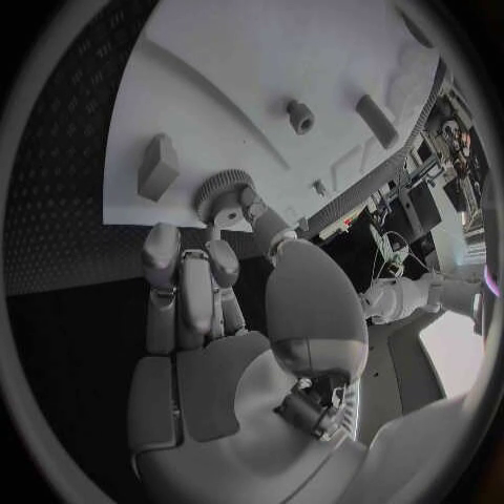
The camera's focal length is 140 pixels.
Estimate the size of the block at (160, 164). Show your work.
Physical size ~ 3.0 cm
Edge pixels: (149, 199), (170, 138)
Size in the image = sqrt((170 - 149)**2 + (199 - 138)**2) = 65 px
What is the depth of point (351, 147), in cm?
13.9
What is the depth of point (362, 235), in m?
1.989
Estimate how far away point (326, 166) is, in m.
0.162
